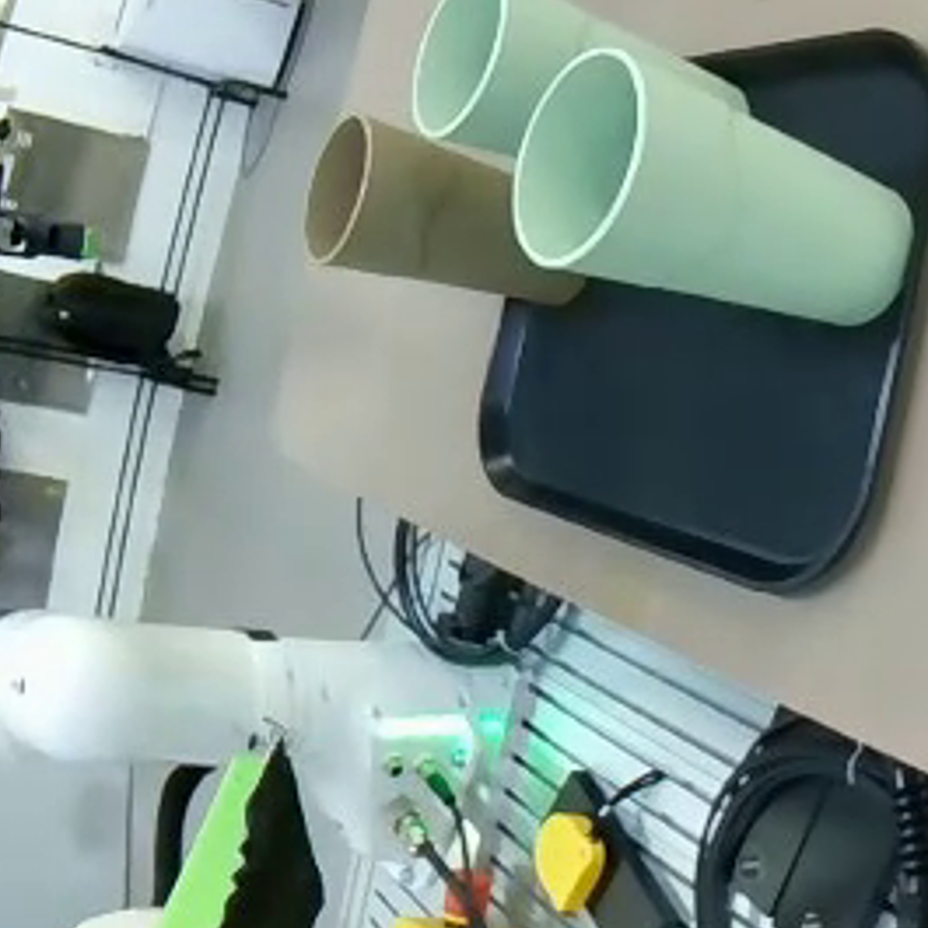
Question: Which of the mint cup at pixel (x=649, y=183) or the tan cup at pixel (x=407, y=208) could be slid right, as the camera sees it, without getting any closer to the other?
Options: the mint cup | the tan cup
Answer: the mint cup

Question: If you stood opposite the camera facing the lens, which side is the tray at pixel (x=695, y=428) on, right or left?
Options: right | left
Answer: left

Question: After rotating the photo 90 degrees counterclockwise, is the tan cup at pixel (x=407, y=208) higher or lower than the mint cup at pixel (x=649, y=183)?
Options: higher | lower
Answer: lower

